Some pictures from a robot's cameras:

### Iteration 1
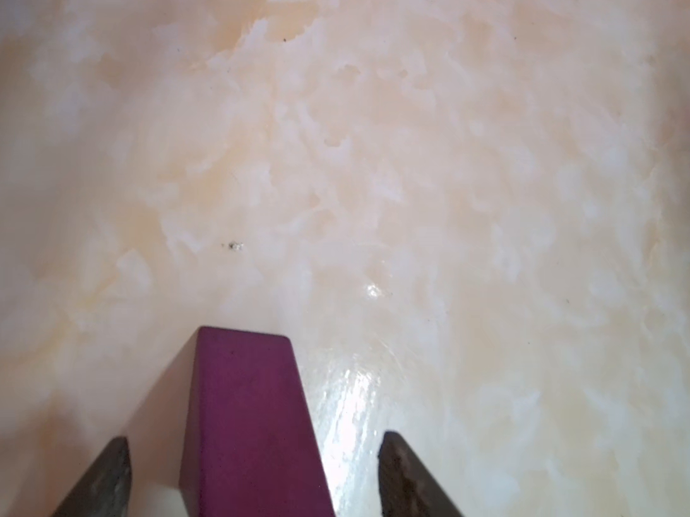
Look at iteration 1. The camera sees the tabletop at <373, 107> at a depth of 0.169 m.

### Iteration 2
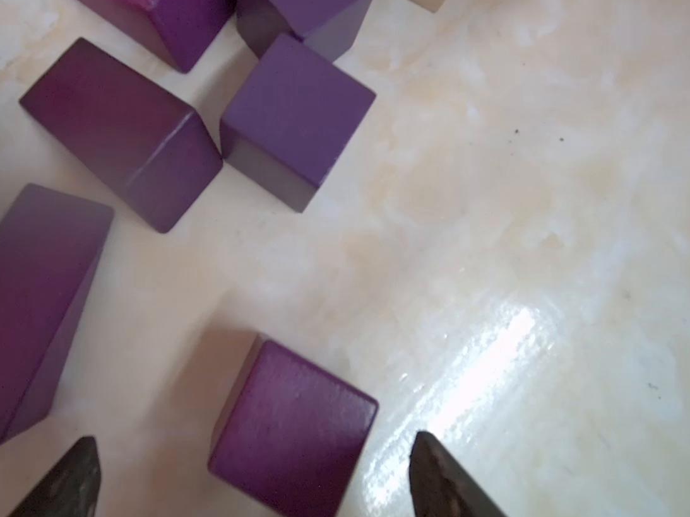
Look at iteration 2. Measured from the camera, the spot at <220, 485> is 0.119 m away.

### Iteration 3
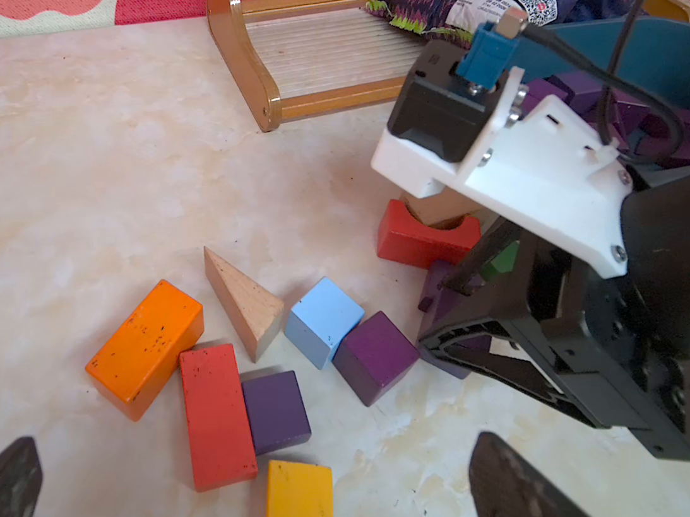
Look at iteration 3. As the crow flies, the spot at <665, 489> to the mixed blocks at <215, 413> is 0.225 m.
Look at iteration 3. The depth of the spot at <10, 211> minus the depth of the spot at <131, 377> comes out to 0.061 m.
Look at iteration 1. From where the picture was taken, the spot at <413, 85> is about 0.180 m away.
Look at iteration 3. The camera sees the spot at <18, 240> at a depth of 0.244 m.
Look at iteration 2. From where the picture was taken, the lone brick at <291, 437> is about 0.096 m away.
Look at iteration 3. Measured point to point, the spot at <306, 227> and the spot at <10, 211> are 0.211 m apart.
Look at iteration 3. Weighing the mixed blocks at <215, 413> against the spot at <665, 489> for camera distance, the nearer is the mixed blocks at <215, 413>.
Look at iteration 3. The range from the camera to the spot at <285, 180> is 0.325 m.
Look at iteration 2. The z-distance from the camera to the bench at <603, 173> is 0.160 m.
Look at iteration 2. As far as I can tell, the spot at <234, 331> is 0.124 m from the camera.
